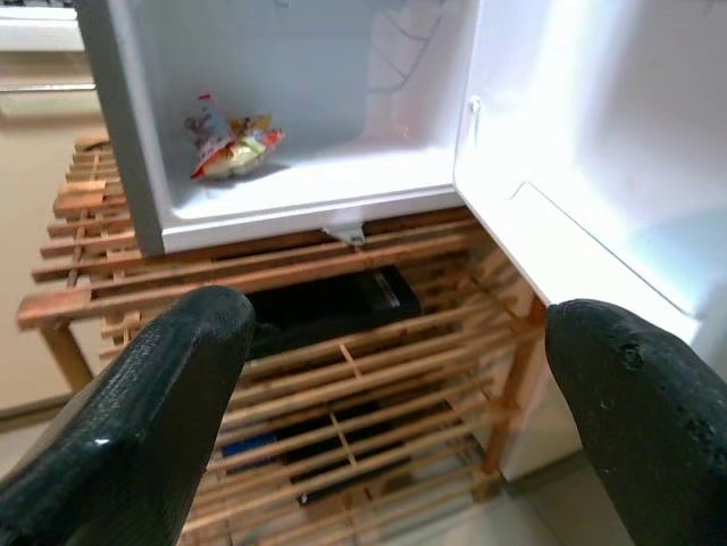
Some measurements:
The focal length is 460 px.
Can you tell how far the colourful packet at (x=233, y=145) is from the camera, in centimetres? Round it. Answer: roughly 51 cm
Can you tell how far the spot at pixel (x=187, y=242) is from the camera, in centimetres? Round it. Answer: roughly 44 cm
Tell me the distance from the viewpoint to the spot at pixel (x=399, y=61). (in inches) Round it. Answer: roughly 25 in
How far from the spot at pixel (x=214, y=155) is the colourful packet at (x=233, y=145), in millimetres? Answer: roughly 27 mm
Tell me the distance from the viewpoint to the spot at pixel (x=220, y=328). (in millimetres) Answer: roughly 82 mm
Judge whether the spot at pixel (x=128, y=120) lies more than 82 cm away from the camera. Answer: no
